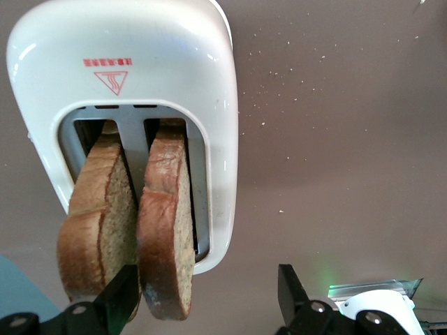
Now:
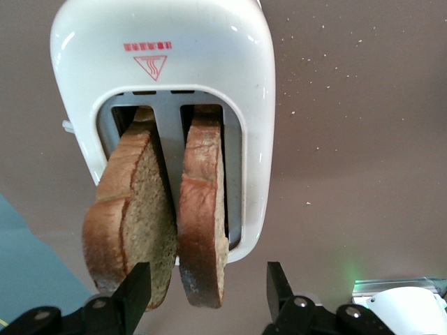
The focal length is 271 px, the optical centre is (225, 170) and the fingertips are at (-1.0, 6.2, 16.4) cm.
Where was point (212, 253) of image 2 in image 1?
[172, 265]
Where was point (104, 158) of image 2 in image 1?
[67, 171]
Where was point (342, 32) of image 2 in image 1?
[306, 48]
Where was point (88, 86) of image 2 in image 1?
[48, 100]
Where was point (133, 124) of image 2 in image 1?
[101, 137]
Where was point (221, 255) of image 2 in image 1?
[186, 267]
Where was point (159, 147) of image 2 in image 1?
[125, 160]
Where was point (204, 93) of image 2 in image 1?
[167, 107]
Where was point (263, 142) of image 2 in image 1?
[227, 154]
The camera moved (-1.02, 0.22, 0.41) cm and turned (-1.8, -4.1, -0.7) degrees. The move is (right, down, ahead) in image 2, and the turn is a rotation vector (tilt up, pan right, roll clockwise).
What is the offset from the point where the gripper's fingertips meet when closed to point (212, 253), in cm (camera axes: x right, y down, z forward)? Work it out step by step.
In image 1: (172, 265)
Lens distortion: small
Without the rotation = (172, 265) rotated by (1.8, 4.1, 0.7) degrees = (191, 254)
Shift in x = 191 - 212 = -21 px
Pixels from centre = 191 - 225 = -34 px
Depth = (focal length * move right - pixels from centre * move ahead) / shift = (271 * (-1.02) - (-34) * 0.41) / (-21) = (-276.42 - (-13.94)) / (-21) = -262.48 / (-21) = 12.5 cm
Right of the camera = (x - centre x) * depth / focal length = (212 - 225) * 12.5 / 271 = -0.6 cm
Down from the camera = (y - centre y) * depth / focal length = (253 - 170) * 12.5 / 271 = 3.8 cm
From the fingertips = (right, down, depth) - fingertips = (-0.6, 3.8, 12.5) - (-1.0, 6.2, 16.4) = (0.4, -2.4, -3.9) cm
Between the fingers? no
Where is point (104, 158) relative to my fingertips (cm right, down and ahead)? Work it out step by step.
In image 1: (67, 171)
Lens distortion: small
Without the rotation = (67, 171) rotated by (1.8, 4.1, 0.7) degrees = (92, 161)
Shift in x = 92 - 104 = -12 px
Pixels from centre = 92 - 225 = -133 px
Depth = (focal length * move right - pixels from centre * move ahead) / shift = (271 * (-1.02) - (-133) * 0.41) / (-12) = (-276.42 - (-54.53)) / (-12) = -221.89 / (-12) = 18.5 cm
Right of the camera = (x - centre x) * depth / focal length = (104 - 225) * 18.5 / 271 = -8.3 cm
Down from the camera = (y - centre y) * depth / focal length = (158 - 170) * 18.5 / 271 = -0.8 cm
From the fingertips = (right, down, depth) - fingertips = (-8.3, -0.8, 18.5) - (-1.0, 6.2, 16.4) = (-7.3, -7.0, 2.1) cm
Between the fingers? no
